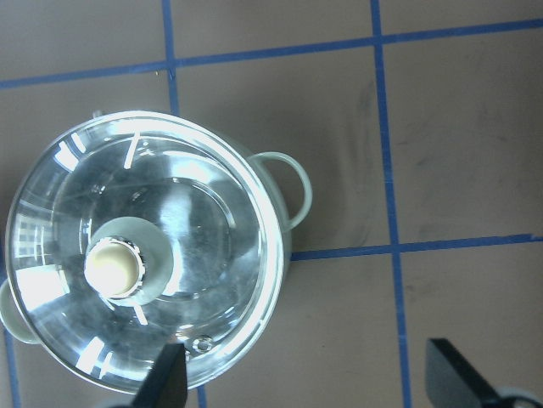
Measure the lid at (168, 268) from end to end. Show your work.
Real size ≈ 24.1 cm
Edges: (29, 176), (261, 331)
Size in pixels = √((261 - 29)² + (331 - 176)²) = 279 px
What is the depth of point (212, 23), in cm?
45.8
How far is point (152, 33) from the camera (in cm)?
46.2
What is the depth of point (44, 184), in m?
0.35
